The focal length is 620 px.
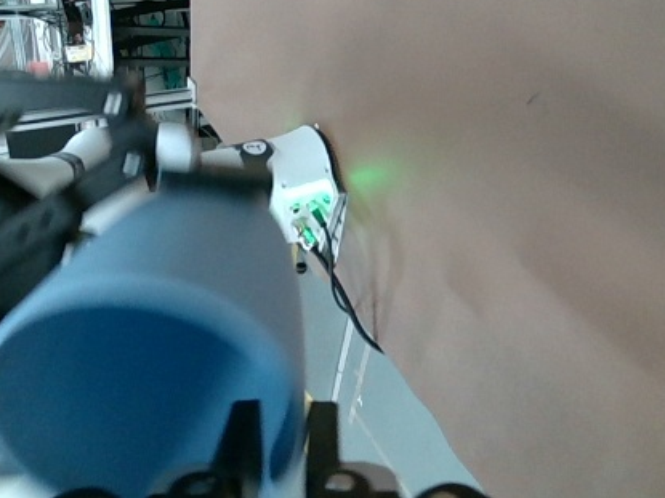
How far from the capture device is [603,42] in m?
0.545

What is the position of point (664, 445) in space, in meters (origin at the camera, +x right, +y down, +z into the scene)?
(0.312, 0.185, 0.596)

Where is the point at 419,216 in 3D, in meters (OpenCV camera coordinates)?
(0.119, -0.045, 0.859)

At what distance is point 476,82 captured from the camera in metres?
0.697

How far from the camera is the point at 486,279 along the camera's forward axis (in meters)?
0.766

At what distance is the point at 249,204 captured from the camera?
0.232 metres

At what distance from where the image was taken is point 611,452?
2.151 ft

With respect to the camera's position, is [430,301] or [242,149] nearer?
[430,301]

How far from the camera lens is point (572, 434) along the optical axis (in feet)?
2.292

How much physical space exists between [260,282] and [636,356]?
21.14 inches

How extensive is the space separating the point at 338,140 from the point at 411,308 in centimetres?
29.5

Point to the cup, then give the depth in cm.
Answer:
(143,349), 19.6 cm

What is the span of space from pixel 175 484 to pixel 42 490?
0.215 feet

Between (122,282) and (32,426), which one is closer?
(122,282)

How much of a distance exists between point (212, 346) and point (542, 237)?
0.534 m

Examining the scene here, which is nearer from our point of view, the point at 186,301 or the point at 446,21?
the point at 186,301

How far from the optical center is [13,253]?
22.8 cm

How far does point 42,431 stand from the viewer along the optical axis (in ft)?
0.556
